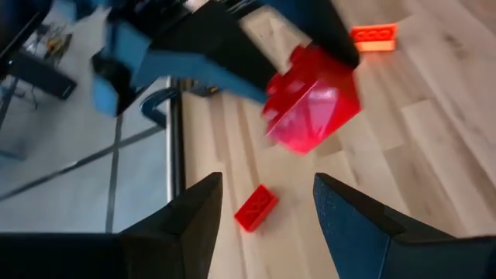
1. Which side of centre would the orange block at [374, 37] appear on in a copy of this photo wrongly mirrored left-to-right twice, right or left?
right
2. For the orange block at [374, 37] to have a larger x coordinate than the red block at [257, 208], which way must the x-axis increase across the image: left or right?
right
